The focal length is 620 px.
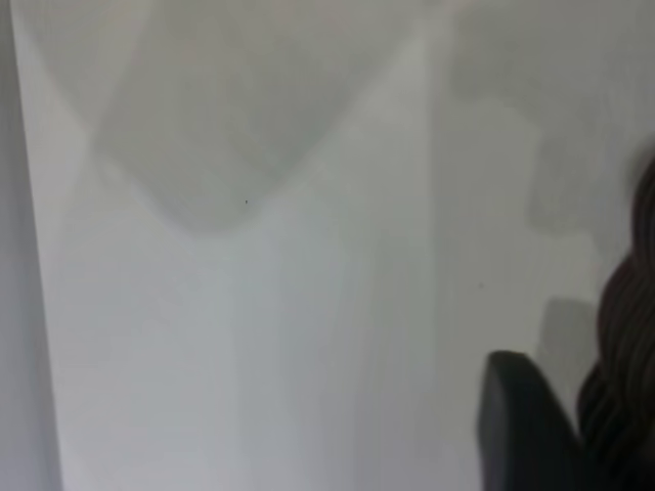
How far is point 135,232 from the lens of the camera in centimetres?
27.7

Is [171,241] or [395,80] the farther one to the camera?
[171,241]

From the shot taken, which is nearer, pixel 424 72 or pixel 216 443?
pixel 424 72

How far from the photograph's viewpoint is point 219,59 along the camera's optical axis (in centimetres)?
24.4

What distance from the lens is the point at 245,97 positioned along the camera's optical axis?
23.9 centimetres

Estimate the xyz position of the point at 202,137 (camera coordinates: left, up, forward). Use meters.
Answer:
(0.053, 0.046, 0.252)

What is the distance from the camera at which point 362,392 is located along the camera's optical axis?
22.3 centimetres

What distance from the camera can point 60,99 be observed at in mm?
296

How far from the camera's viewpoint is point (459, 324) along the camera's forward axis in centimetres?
20.2

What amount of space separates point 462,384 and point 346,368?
4.3cm

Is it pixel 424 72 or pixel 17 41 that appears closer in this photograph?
pixel 424 72

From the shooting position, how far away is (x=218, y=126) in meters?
0.247

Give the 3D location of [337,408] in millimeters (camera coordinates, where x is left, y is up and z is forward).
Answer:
(-1, -57, 229)

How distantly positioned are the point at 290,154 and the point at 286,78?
2.8 cm

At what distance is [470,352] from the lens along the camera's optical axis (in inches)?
7.90

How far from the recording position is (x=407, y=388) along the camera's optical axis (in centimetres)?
21.3

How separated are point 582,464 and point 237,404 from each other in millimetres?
186

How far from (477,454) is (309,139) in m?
0.121

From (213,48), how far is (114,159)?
7.2 cm

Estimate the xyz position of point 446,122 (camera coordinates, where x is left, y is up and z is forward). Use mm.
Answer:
(-35, 41, 198)

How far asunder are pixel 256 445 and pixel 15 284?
16.5 centimetres
